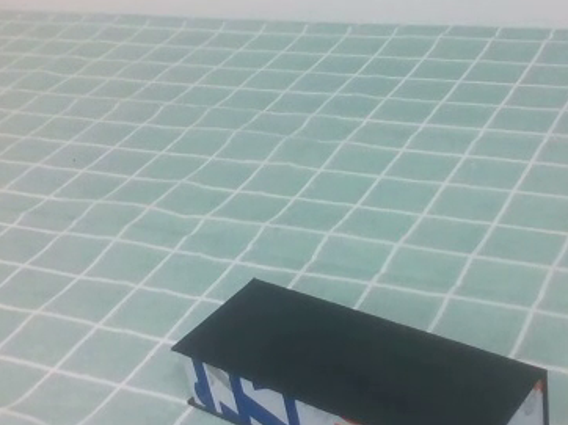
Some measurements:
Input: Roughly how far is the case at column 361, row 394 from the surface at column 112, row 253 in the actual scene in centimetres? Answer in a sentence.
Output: That's roughly 26.0 cm.
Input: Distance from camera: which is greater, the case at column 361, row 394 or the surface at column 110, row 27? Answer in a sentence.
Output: It's the surface at column 110, row 27.
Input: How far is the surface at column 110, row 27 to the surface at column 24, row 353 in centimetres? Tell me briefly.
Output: Roughly 54.3 cm in a straight line.
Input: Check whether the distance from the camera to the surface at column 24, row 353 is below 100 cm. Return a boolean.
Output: True
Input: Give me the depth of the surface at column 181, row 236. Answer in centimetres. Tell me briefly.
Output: Roughly 63.4 cm.
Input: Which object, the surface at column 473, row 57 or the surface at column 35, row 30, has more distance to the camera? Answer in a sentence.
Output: It's the surface at column 35, row 30.
